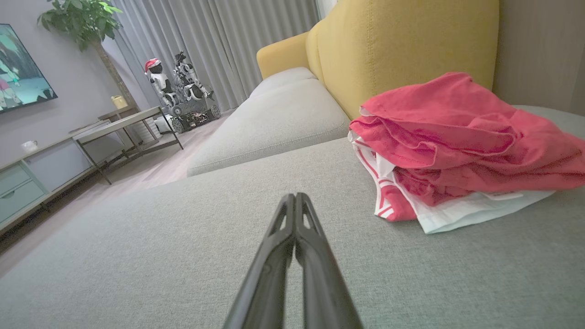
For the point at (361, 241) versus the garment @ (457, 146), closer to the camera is the garment @ (457, 146).
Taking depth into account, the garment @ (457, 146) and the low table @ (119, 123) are 94.1 inches apart.
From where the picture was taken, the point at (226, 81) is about 140.5 inches away.
